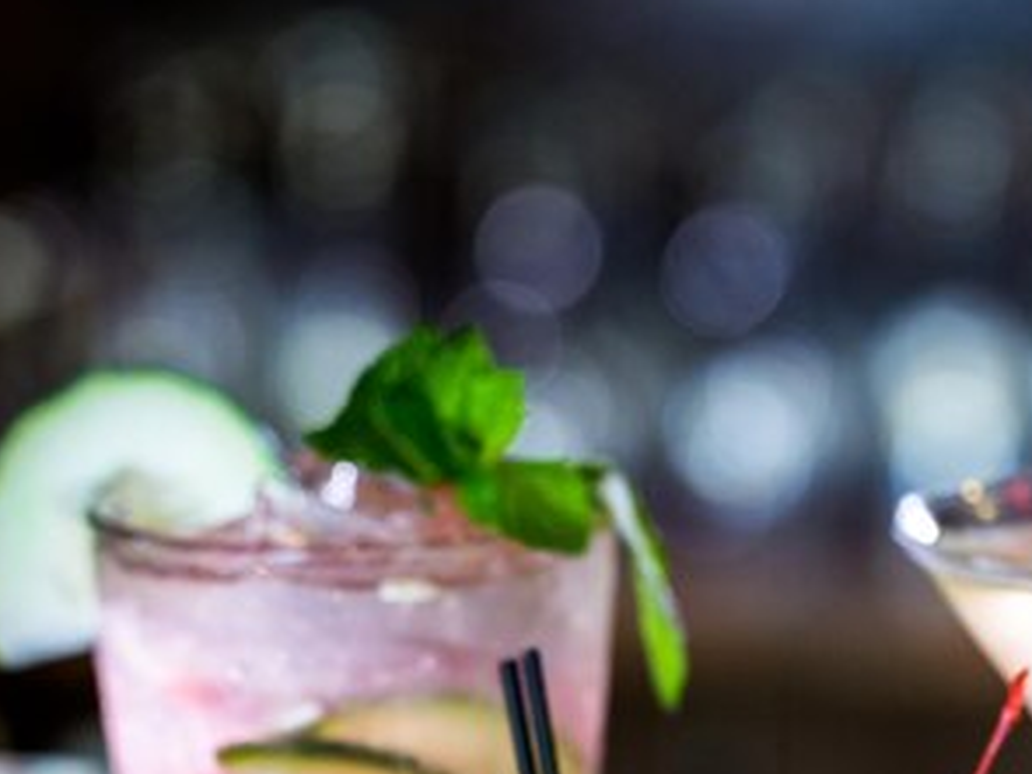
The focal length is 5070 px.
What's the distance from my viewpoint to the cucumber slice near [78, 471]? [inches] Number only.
34.2

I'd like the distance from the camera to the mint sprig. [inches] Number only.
32.5

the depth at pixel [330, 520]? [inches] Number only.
33.0

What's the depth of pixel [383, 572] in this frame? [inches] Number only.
32.6

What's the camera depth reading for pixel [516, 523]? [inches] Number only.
32.5

